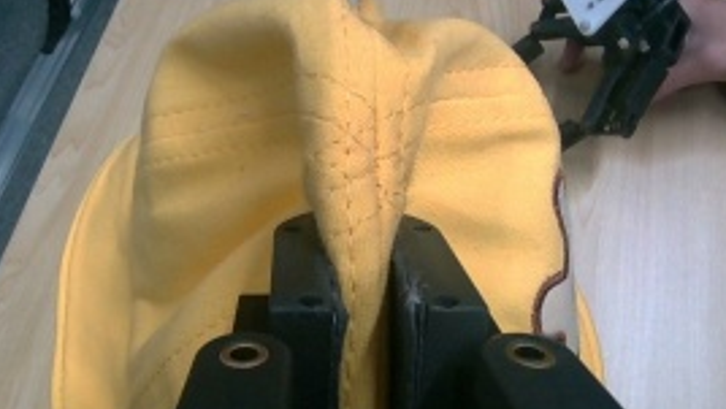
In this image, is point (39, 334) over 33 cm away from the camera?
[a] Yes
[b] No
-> [a]
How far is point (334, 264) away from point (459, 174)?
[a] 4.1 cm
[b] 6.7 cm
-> [b]
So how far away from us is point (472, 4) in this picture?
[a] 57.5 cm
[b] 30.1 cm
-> [a]
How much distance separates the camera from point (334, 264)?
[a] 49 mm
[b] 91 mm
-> [b]
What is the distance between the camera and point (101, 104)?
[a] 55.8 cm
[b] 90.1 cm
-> [a]
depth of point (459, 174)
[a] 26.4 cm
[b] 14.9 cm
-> [b]
